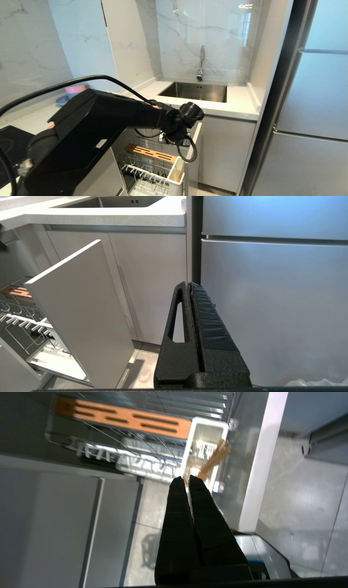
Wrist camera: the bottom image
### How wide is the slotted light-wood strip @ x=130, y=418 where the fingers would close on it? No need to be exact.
The estimated width of the slotted light-wood strip @ x=130, y=418 is 44 mm.

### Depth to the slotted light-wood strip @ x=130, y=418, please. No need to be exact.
From the look of it, the slotted light-wood strip @ x=130, y=418 is 395 mm from the camera.

